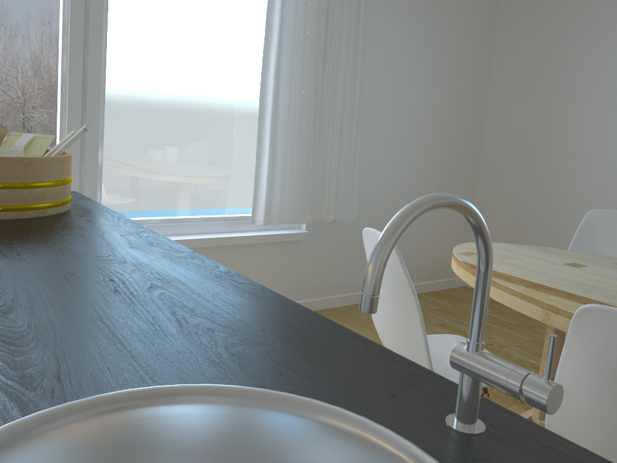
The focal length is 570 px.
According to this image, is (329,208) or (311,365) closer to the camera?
(311,365)

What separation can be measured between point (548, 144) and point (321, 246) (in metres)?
1.84

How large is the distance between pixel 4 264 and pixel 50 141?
75 cm

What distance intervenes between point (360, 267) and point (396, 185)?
0.64 m

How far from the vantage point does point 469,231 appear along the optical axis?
15.3 feet

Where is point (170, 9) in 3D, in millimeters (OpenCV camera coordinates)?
(-721, -1159, 2920)

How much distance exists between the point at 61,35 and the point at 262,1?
1.15 meters

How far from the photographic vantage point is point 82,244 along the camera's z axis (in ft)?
3.55

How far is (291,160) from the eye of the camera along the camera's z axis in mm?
3328

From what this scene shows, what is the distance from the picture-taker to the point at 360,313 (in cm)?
382

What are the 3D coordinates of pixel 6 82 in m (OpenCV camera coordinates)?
(-1.36, -0.67, 2.54)

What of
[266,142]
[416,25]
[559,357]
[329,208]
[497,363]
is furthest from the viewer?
[416,25]

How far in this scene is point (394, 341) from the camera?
1.83 meters

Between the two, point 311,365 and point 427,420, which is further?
point 311,365

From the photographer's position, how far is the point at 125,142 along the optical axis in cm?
292

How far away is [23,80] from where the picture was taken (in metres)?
2.58

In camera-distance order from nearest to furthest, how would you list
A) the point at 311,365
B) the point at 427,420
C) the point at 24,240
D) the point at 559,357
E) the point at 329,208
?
the point at 427,420 < the point at 311,365 < the point at 24,240 < the point at 559,357 < the point at 329,208

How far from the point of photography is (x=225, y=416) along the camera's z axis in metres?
0.55

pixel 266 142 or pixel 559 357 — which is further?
pixel 266 142

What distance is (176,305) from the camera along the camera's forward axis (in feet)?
2.58

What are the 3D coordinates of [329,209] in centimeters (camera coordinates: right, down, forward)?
(13, -14, 358)

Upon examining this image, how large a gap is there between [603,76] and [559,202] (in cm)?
90

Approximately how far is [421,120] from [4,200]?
3.29 meters
